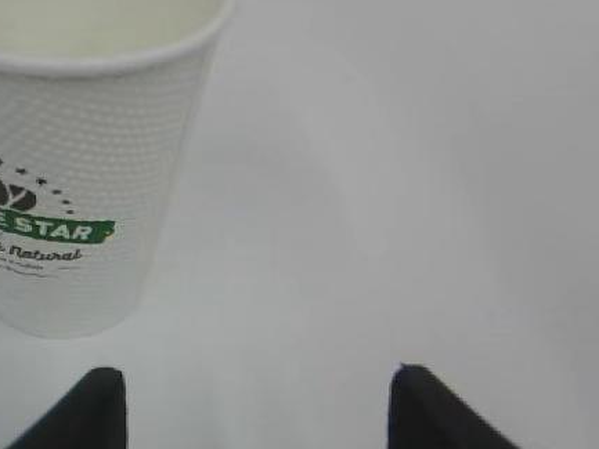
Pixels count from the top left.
- Let me know the depth of the paper cup at x=49, y=137.
- around 5.8 in
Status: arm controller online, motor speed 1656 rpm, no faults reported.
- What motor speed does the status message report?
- The reported motor speed is 1656 rpm.
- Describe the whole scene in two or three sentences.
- A white paper cup with a textured surface and a green banner reading "STAR" stands at the left, partly cut off by the edge of the photo. The surface around it is plain, pale grey and otherwise empty. Two dark gripper fingertips poke in along the bottom edge.
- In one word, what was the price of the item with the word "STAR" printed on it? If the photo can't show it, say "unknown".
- Unknown
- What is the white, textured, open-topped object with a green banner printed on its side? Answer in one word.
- Cup
